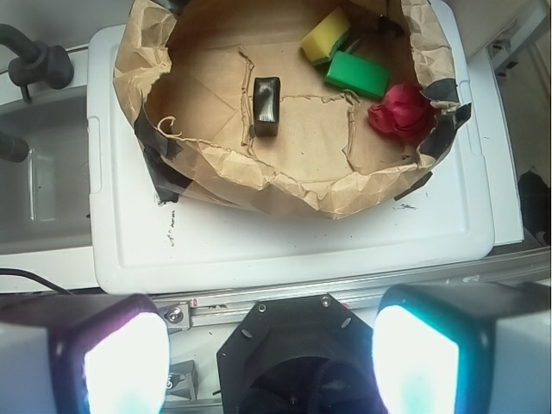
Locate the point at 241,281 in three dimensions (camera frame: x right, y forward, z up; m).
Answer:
(-0.021, 0.275, -0.068)

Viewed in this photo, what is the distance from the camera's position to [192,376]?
26.3 centimetres

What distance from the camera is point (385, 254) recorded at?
0.272 metres

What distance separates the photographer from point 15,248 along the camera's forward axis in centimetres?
29.6

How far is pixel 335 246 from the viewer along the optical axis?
0.275 metres

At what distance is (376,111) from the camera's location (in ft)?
0.845

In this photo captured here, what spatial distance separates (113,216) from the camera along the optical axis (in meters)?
0.284

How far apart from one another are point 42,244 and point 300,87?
0.323m

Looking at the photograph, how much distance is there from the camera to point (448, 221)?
0.895 feet

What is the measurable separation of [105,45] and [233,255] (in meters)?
0.273

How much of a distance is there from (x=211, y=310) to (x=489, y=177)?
1.018ft

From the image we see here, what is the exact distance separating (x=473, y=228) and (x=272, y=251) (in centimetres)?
20.1

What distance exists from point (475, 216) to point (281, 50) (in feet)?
0.856

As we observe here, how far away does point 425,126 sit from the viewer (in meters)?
0.234

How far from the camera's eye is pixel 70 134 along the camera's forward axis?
11.98 inches

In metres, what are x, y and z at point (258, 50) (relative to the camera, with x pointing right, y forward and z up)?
(-0.004, 0.293, 0.169)

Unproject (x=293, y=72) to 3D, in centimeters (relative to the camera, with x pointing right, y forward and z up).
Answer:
(3.3, 29.1, 14.5)

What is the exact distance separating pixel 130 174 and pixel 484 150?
0.365m
